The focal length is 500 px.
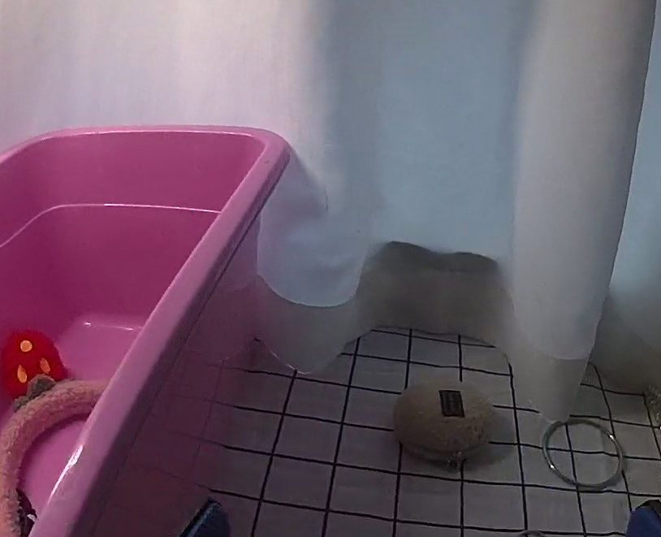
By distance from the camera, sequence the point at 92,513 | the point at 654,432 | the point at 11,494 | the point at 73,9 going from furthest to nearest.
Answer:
the point at 654,432 → the point at 73,9 → the point at 11,494 → the point at 92,513

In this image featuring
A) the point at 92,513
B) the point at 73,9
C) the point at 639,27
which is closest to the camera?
the point at 92,513

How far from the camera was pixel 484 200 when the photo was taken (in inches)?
15.69

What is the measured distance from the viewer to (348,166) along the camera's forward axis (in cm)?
32.9

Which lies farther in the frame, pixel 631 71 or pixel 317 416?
pixel 317 416

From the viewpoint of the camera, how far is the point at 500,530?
0.296 metres

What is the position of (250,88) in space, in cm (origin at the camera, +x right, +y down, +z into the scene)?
(-6.2, -13.3, 34.9)

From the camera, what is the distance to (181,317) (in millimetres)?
187

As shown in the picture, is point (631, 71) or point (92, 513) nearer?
point (92, 513)

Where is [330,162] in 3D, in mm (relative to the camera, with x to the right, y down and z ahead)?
(-2, -71, 327)

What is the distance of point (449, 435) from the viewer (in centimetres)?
32.8

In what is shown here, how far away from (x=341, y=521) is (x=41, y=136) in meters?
0.397

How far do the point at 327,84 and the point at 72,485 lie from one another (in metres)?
0.254

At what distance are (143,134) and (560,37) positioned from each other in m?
0.303

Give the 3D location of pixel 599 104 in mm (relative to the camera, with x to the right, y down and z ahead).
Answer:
(146, -101, 244)

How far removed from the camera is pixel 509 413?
38.6 cm

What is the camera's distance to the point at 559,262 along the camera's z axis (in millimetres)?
313

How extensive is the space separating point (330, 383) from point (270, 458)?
0.089m

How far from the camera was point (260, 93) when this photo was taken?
0.344 meters

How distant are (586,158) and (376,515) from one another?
0.894 feet

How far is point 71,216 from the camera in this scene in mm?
405

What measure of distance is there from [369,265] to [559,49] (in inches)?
9.53

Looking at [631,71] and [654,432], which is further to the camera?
[654,432]
